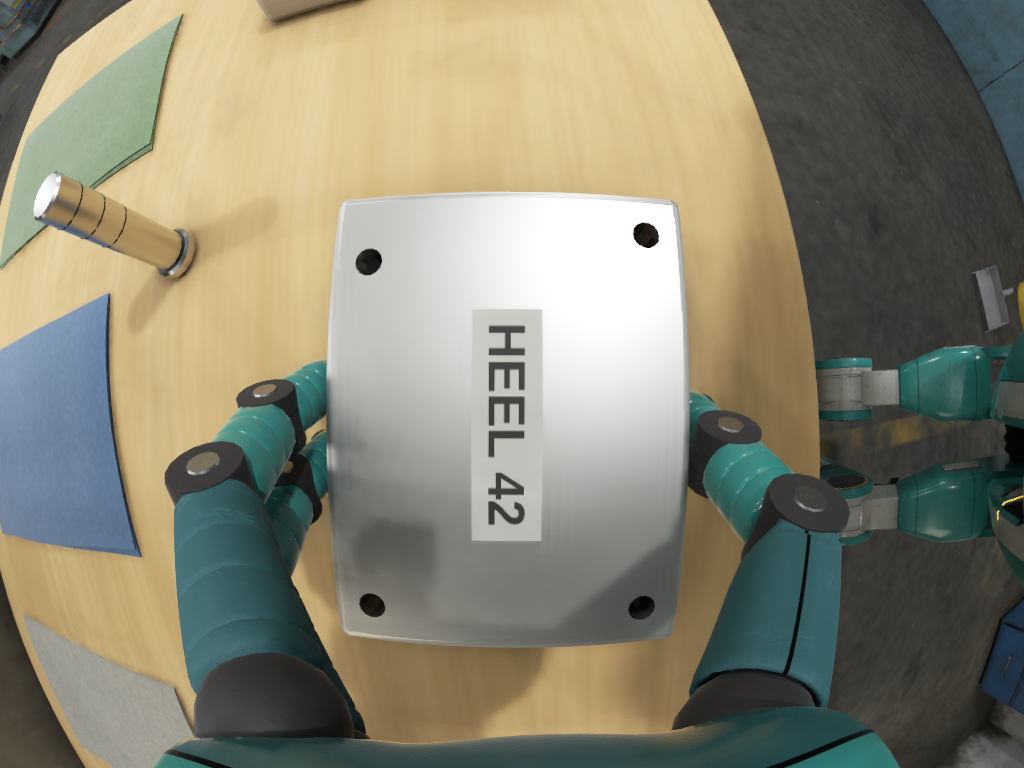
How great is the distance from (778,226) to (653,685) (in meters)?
0.224

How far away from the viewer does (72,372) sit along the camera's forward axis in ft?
0.546

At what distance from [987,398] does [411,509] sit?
759mm

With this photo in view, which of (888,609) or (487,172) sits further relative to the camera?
(888,609)

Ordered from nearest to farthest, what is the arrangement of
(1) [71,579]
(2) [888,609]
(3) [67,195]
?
(3) [67,195] → (1) [71,579] → (2) [888,609]

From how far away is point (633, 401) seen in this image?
0.110 metres

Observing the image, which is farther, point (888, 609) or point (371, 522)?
point (888, 609)

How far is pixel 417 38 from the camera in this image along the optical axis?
0.573 feet

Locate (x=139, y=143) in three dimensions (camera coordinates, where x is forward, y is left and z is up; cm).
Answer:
(17.1, 23.3, 15.0)

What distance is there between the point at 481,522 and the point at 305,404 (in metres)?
0.055

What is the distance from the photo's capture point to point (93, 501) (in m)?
0.163

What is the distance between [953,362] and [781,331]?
1.864 feet

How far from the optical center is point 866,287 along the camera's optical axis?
0.995 meters

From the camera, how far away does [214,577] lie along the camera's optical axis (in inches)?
1.69

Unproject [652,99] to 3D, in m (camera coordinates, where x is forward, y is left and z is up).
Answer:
(0.173, -0.068, 0.138)

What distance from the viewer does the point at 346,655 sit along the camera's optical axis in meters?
0.164

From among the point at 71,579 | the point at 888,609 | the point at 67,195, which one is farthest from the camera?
the point at 888,609

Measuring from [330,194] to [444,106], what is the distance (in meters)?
0.067

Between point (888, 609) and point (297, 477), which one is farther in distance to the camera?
point (888, 609)

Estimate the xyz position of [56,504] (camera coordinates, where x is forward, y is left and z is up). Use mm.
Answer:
(163, 296, -78)

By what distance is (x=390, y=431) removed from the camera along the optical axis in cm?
11.0

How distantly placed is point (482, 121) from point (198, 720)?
212 millimetres

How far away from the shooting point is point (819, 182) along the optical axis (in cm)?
100.7
